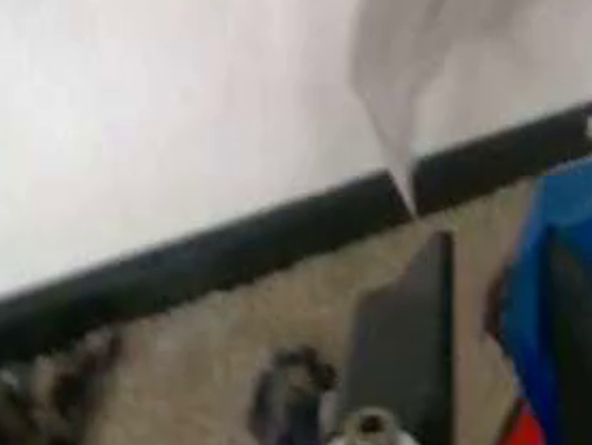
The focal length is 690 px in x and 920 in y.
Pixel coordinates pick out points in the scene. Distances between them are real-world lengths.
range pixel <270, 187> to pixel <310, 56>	87mm
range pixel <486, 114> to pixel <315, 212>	119mm
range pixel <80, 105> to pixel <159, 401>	165mm
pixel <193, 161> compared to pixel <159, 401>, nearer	Pixel <193, 161>
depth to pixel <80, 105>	331mm
